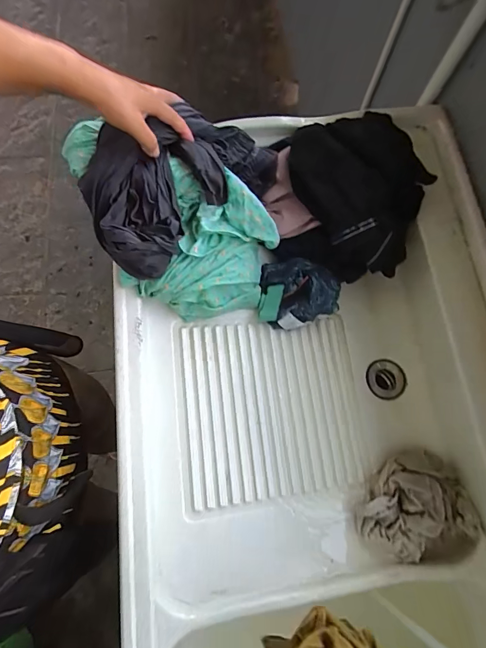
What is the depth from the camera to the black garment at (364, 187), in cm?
55.2
